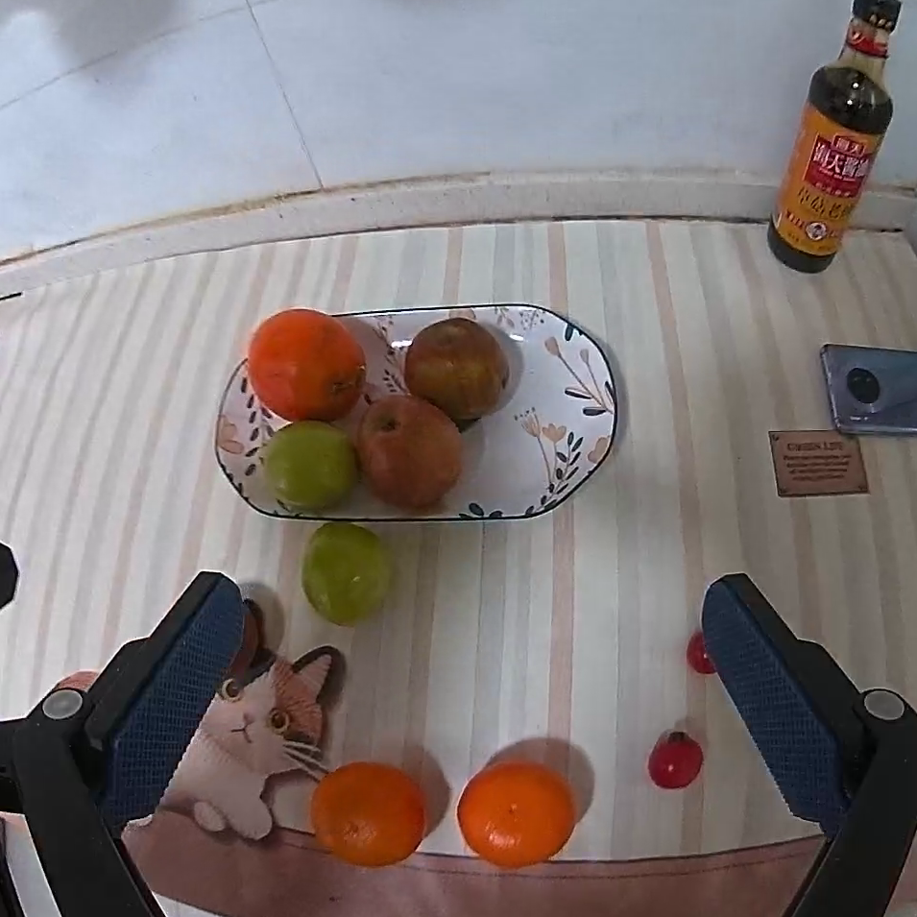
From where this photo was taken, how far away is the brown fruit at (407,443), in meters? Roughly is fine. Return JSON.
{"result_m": 0.34}
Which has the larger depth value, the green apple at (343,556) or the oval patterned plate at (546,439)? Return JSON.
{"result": "oval patterned plate"}
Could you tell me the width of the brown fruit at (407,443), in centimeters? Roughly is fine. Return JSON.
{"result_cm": 6}
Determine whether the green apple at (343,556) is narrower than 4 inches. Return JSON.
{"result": true}
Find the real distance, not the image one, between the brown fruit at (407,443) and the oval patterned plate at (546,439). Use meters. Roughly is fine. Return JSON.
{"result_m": 0.10}
